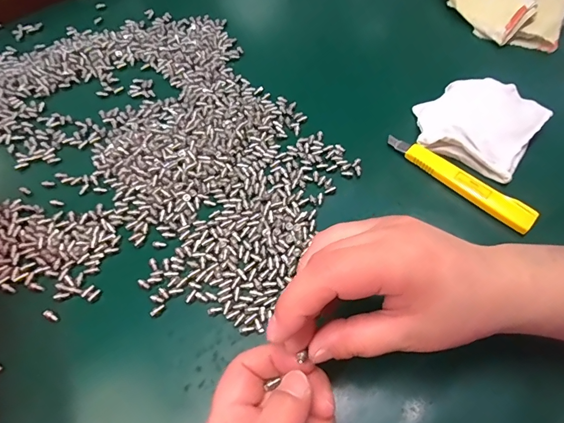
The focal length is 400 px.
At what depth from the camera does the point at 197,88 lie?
391 millimetres

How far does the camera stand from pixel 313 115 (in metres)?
0.933

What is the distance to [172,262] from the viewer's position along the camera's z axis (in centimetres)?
30.5

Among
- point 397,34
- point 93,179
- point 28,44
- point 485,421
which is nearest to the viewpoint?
point 485,421

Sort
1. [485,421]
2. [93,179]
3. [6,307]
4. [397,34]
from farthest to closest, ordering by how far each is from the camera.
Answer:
[397,34] → [93,179] → [6,307] → [485,421]

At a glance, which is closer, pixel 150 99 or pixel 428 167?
pixel 428 167

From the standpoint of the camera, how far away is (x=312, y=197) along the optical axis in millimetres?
324

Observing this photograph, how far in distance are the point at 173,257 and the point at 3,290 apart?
0.116 metres

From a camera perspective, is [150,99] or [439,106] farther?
[150,99]

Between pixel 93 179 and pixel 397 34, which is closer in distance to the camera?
pixel 93 179

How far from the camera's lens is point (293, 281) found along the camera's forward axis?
0.602ft

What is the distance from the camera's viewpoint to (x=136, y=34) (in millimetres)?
433

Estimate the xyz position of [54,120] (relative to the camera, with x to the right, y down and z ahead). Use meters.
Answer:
(-0.202, -0.082, 0.381)

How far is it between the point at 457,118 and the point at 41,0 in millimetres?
464

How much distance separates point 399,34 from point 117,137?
1.713 feet

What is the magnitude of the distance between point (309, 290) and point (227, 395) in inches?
3.16

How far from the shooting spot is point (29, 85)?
40.1 cm

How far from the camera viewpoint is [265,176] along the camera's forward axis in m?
0.336

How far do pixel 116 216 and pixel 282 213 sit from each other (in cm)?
13.0

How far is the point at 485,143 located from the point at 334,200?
13.9 cm

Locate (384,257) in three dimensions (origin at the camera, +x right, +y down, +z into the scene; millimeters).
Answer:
(47, 21, 176)

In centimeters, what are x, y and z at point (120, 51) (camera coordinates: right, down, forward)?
(-16.1, -16.2, 42.0)

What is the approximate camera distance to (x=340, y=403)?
0.250m
